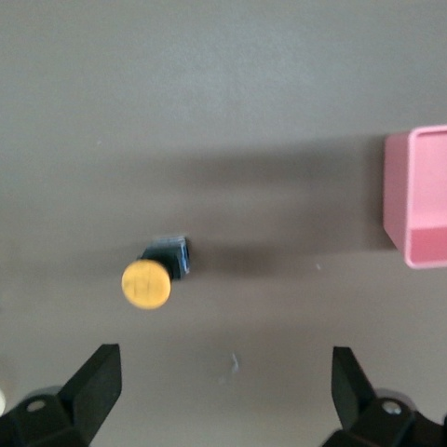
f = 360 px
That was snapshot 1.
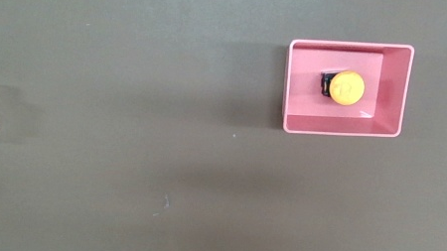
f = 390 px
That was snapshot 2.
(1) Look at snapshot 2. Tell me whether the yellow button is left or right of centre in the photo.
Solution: Right
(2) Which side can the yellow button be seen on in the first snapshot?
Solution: Left
